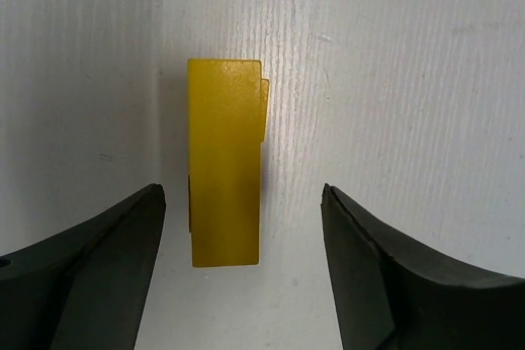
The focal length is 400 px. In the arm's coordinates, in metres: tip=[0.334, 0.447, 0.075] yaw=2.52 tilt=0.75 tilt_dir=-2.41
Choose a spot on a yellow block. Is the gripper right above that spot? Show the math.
Yellow block: at (229, 90)
Going straight down, the gripper lands at: (242, 193)
Offset right in the image ≈ -0.006 m
Offset up in the image ≈ 0.039 m
Image right, in the arm's axes = (cos(yaw), sin(yaw)) = (cos(2.52), sin(2.52)) = (-0.813, 0.582)
Image up, in the arm's axes = (-sin(yaw), cos(yaw)) = (-0.582, -0.813)
Move = offset right × image right + offset up × image up = -0.006 × (-0.813, 0.582) + 0.039 × (-0.582, -0.813) = (-0.018, -0.035) m
New position = tip + move = (0.334, 0.447) + (-0.018, -0.035) = (0.316, 0.412) m
Length of the move = √((-0.018)² + (-0.035)²) = 0.039 m
Lined up (within 0.02 m)? 0.039 ≥ 0.02, so no
